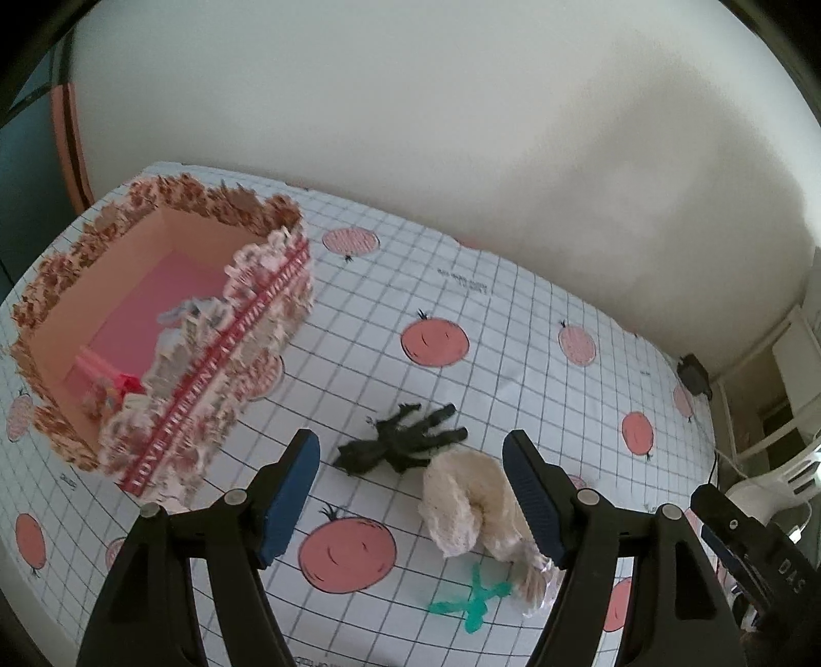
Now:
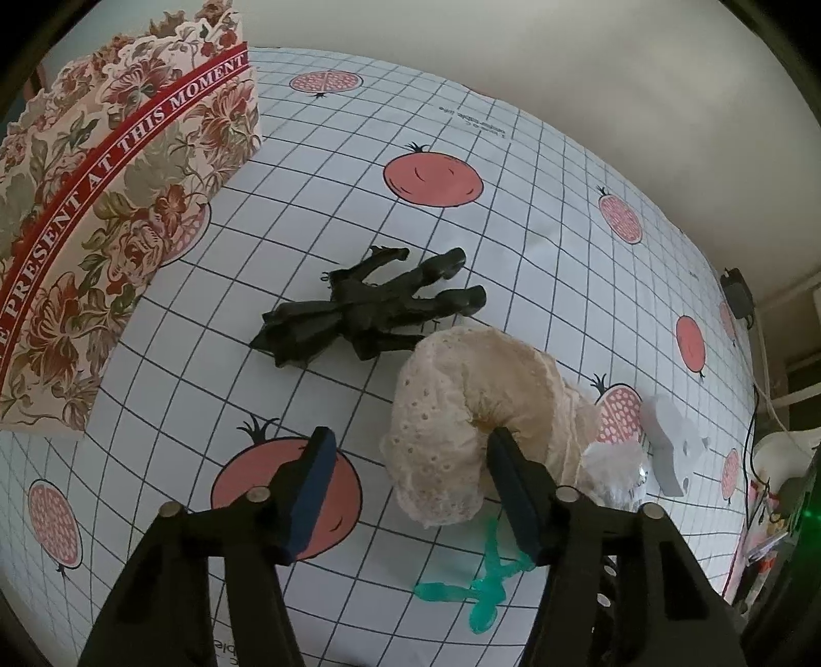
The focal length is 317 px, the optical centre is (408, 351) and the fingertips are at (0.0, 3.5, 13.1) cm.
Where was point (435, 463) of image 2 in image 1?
[449, 514]
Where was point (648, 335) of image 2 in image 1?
[594, 436]
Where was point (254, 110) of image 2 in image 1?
[311, 287]
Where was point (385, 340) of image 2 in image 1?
[409, 461]
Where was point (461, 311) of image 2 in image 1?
[453, 442]
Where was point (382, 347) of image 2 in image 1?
[407, 465]
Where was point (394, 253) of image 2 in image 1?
[412, 408]
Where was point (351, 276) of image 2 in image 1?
[388, 424]
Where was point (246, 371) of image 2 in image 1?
[323, 478]
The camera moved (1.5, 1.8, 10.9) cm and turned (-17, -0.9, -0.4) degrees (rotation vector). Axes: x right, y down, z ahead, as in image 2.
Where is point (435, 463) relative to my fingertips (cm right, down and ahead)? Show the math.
In image 1: (449, 514)
Lens distortion: too large to triangulate
Estimated depth ≈ 10.8 cm
Right of the camera ≈ 0.9 cm
Down from the camera ≈ 4.0 cm
From the fingertips = (right, down, depth) - fingertips = (0.9, 4.0, 10.8) - (0.0, 3.5, 13.1) = (0.9, 0.5, -2.3) cm
Between the fingers? yes
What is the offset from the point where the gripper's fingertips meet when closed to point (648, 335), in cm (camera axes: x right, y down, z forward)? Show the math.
In image 1: (594, 436)
Lens distortion: too large to triangulate
Estimated depth ≈ 20.6 cm
Right of the camera ≈ 19.8 cm
Down from the camera ≈ -1.3 cm
From the fingertips = (right, down, depth) - fingertips = (19.8, -1.3, 20.6) - (0.0, 3.5, 13.1) = (19.8, -4.8, 7.5) cm
Between the fingers? no
